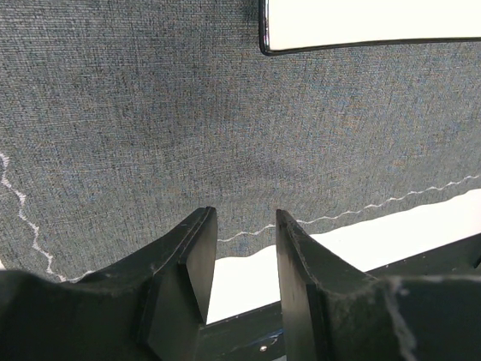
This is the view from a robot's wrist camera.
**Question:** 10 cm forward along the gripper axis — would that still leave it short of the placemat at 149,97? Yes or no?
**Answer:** no

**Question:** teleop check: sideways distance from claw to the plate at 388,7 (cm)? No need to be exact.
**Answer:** Roughly 7 cm to the right for the plate at 388,7.

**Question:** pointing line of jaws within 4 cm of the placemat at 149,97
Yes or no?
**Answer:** no

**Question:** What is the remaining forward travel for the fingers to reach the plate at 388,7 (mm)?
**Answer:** The plate at 388,7 is 81 mm ahead.

